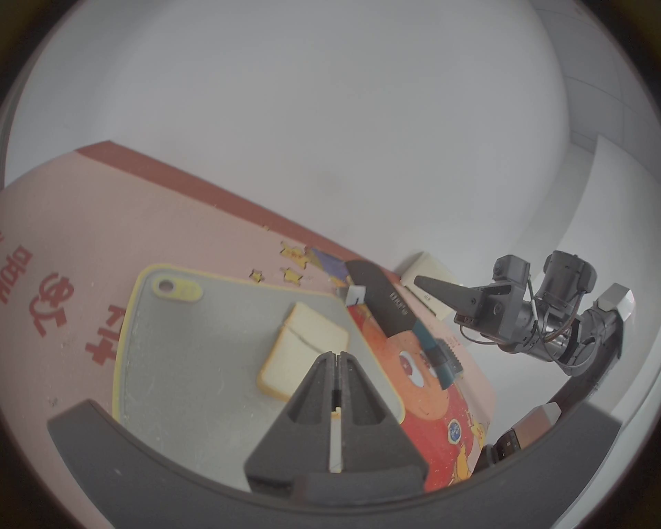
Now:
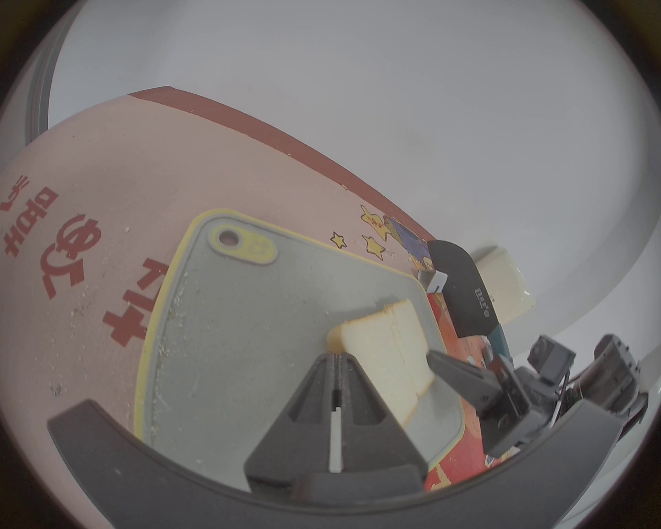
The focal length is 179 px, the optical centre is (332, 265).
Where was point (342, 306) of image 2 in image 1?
[259, 326]
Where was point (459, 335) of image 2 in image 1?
[387, 335]
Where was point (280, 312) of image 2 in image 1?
[208, 334]
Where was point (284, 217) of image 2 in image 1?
[209, 263]
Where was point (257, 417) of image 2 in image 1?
[197, 407]
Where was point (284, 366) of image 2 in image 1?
[214, 371]
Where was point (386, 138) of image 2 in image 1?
[301, 179]
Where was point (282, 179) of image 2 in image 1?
[207, 230]
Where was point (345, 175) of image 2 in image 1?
[267, 217]
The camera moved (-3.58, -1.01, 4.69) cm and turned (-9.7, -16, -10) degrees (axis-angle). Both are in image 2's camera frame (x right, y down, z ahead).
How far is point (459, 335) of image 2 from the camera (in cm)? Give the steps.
Match in image 1: (387, 335)
Lens distortion: too large to triangulate
Depth ≈ 22.4 cm
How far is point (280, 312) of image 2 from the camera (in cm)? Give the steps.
Match in image 1: (208, 334)
Lens distortion: too large to triangulate
Depth ≈ 10.0 cm
